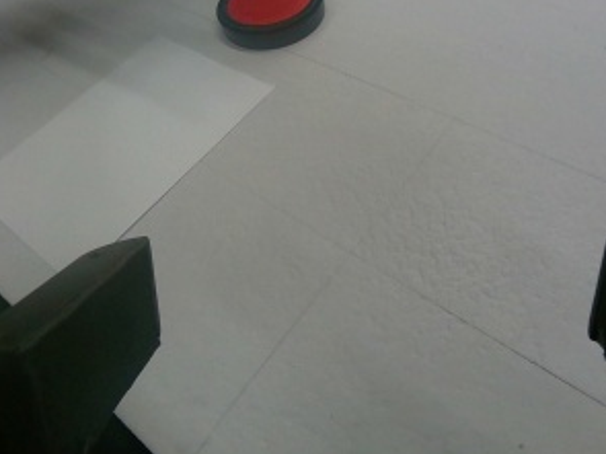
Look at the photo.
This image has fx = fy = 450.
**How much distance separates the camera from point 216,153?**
Approx. 23.9 cm

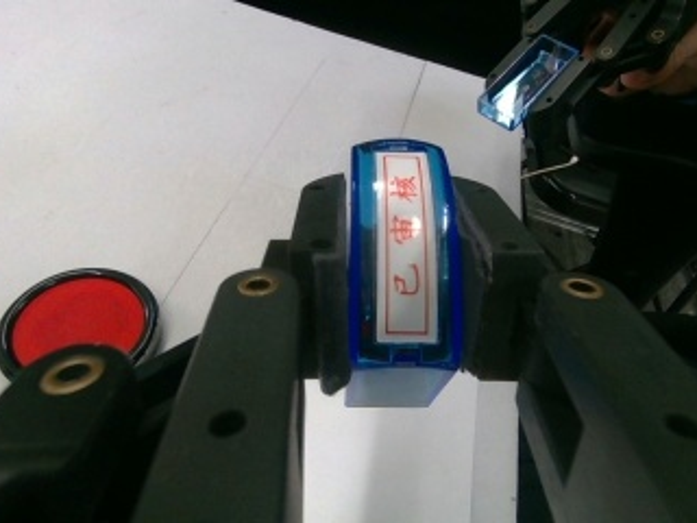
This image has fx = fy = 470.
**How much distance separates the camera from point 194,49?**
Approx. 41.8 cm

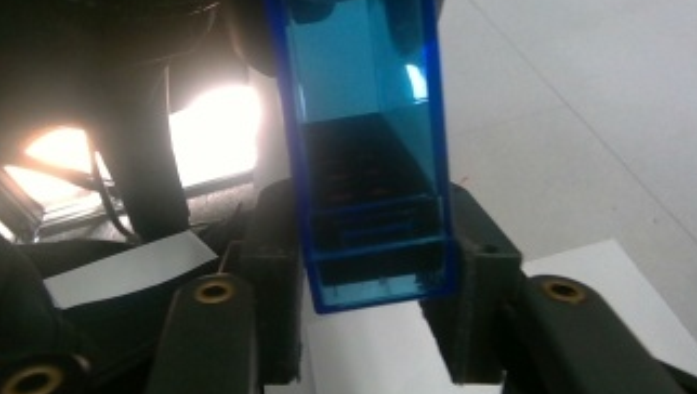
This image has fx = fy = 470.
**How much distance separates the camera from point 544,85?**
Approx. 30.8 cm

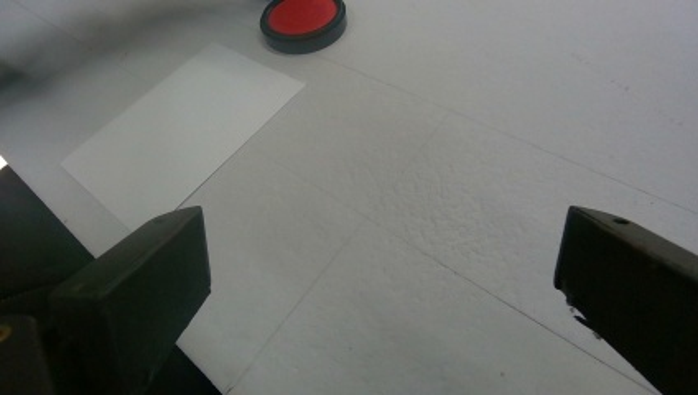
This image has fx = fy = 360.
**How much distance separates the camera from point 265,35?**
Approx. 27.6 cm

